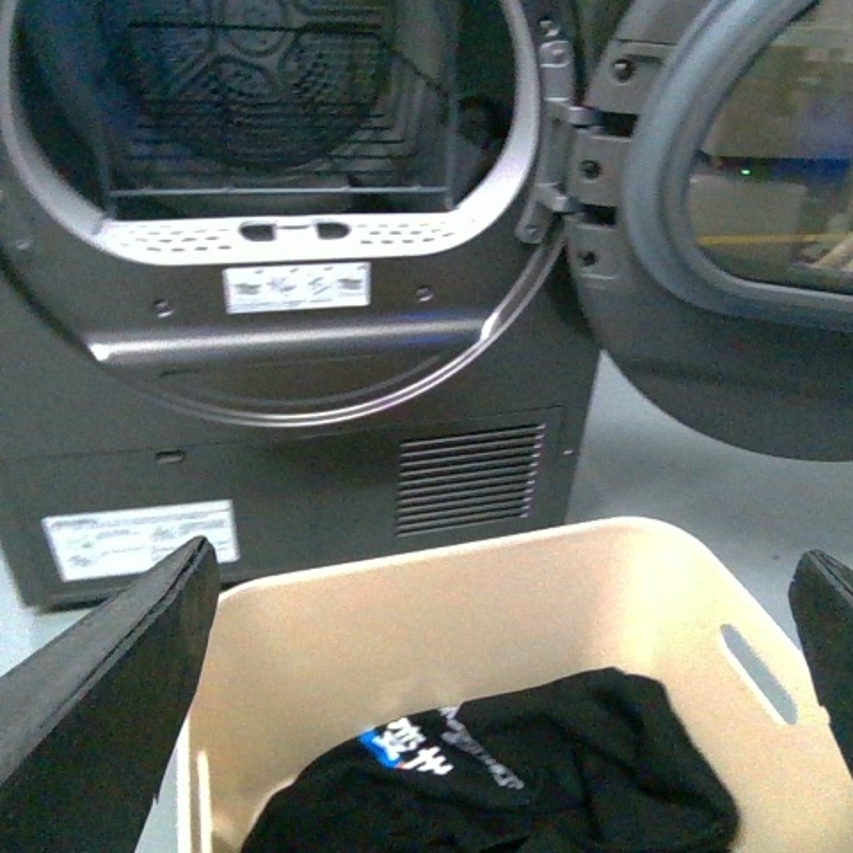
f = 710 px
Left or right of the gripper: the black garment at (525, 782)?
right

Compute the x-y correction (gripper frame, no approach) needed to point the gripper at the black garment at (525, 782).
49 mm to the right; 360 mm down

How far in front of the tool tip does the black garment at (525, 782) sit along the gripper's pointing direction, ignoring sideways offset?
208 mm

